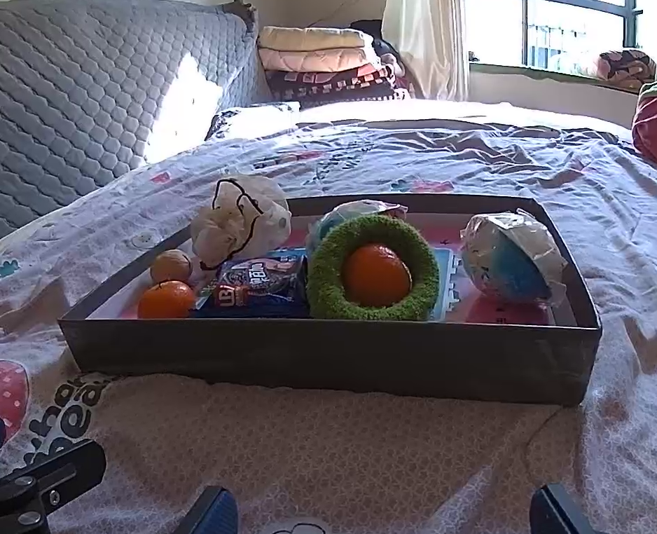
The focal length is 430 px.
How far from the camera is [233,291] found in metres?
0.23

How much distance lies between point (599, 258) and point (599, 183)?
263 mm

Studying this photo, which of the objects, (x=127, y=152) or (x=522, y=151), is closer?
(x=522, y=151)

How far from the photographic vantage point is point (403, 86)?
6.866 ft

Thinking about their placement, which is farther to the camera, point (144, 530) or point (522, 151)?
point (522, 151)

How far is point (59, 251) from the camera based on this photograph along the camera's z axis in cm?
48.0

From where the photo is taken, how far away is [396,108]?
1312mm

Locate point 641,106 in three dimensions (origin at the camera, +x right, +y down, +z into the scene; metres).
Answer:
(0.745, -0.466, 0.829)

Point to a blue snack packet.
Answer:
(258,294)

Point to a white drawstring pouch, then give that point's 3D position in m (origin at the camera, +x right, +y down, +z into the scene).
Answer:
(241, 220), at (-0.071, -0.040, 0.346)

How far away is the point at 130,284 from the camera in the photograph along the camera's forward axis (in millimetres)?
310

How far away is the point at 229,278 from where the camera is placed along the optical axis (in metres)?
0.24

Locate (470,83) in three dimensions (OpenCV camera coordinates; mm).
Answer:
(866, -1266, 2570)

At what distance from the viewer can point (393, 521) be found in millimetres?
126

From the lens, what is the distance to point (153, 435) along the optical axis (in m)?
0.18

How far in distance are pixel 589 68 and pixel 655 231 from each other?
2829 millimetres

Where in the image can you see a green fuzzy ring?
[373,275]

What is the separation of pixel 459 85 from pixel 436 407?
2.70 metres

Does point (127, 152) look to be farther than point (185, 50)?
No

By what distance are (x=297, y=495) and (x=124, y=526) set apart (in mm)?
75

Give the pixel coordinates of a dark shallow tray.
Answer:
(320, 366)
